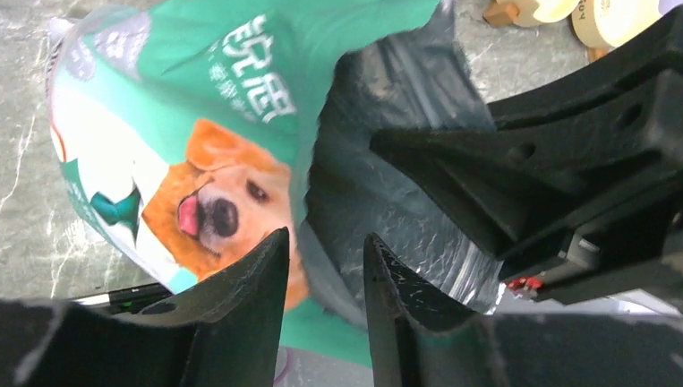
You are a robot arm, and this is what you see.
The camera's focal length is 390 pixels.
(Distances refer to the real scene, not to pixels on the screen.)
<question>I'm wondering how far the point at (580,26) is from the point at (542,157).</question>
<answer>About 58.2 cm apart.</answer>
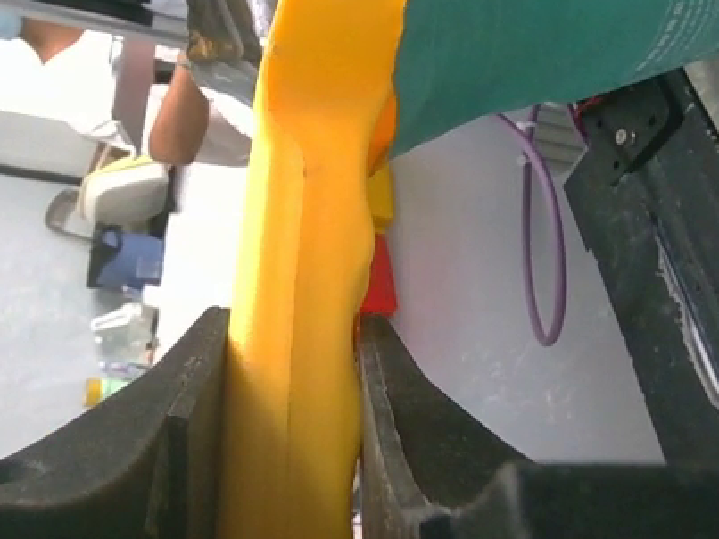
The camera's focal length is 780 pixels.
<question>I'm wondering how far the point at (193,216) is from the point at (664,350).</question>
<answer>About 284.8 cm apart.</answer>
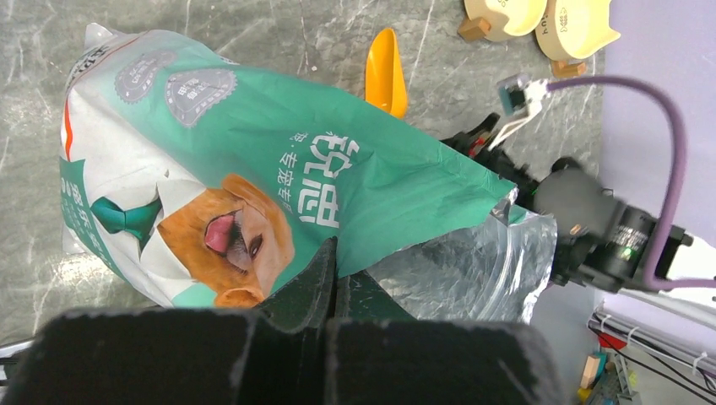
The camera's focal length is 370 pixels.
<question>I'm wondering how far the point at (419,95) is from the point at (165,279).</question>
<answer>About 42.4 cm apart.</answer>
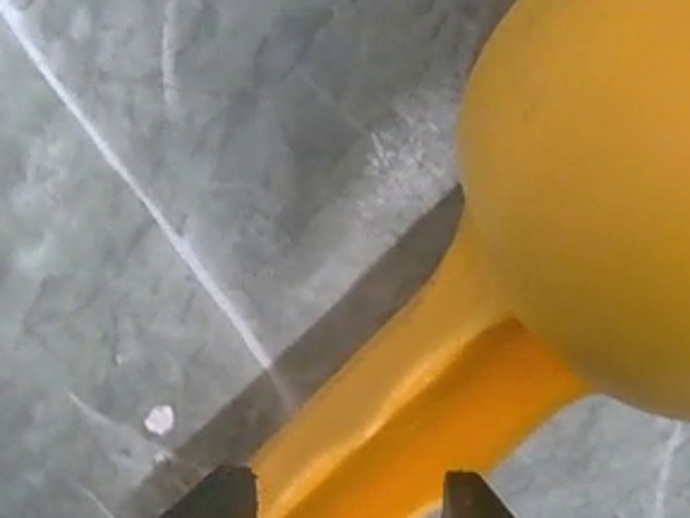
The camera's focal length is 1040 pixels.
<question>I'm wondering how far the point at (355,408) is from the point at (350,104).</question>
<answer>About 4.3 cm apart.</answer>
